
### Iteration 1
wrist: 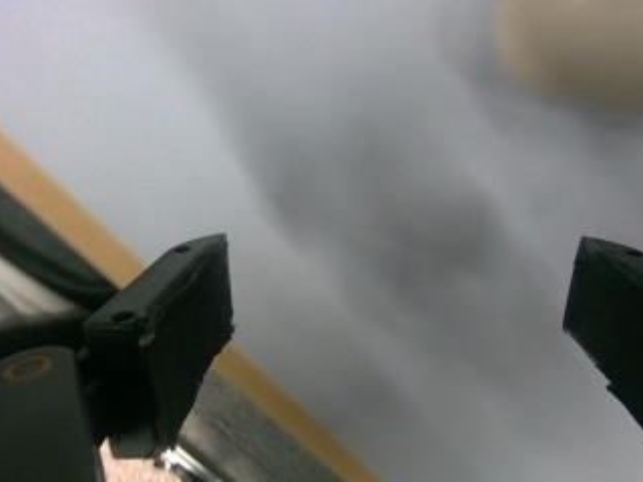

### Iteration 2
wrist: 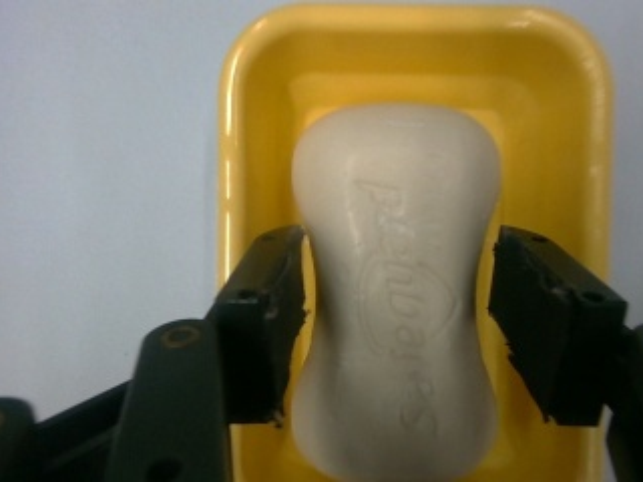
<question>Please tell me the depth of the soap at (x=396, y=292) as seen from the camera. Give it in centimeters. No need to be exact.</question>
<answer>8 cm</answer>
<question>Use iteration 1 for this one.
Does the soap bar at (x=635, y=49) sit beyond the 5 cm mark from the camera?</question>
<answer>yep</answer>
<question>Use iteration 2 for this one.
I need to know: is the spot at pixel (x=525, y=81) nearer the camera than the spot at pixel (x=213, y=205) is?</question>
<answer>yep</answer>
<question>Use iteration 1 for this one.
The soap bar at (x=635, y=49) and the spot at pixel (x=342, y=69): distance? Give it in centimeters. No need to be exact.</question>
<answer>7 cm</answer>
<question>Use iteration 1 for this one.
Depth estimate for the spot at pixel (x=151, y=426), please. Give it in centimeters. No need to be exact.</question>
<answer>6 cm</answer>
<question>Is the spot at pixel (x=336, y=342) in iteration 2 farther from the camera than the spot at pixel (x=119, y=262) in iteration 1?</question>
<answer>nope</answer>
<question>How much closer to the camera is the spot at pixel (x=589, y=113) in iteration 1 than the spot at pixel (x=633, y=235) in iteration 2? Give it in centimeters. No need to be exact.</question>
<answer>2 cm</answer>
